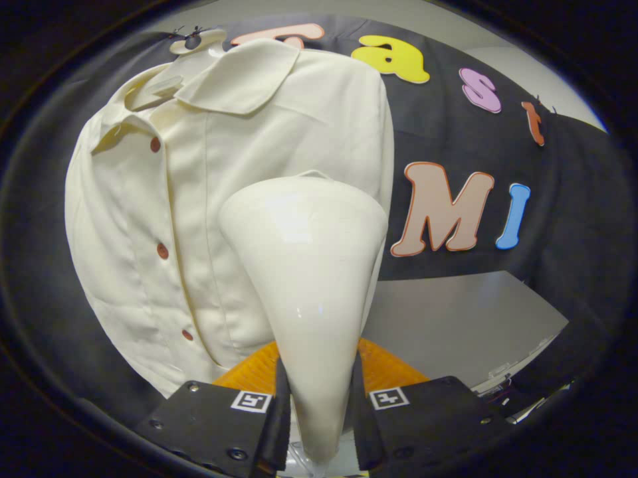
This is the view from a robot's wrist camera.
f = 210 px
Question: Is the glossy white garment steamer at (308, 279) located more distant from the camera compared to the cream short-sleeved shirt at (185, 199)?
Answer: No

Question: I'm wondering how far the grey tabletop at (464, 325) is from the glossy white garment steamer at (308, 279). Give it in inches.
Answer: About 15.6 inches

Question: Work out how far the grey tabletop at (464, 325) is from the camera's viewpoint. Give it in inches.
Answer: About 12.2 inches

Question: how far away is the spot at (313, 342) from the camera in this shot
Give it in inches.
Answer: About 3.6 inches

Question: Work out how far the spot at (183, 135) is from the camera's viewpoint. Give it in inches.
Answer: About 4.5 inches

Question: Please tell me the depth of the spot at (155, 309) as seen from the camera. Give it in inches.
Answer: About 6.1 inches

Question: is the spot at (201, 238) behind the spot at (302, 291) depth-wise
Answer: Yes

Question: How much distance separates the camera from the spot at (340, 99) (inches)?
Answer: About 5.1 inches

